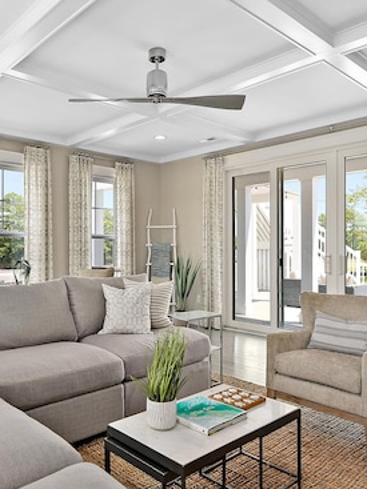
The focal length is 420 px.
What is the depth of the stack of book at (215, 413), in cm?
194.2
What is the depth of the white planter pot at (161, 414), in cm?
183.4
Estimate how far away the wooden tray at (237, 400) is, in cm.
218.1
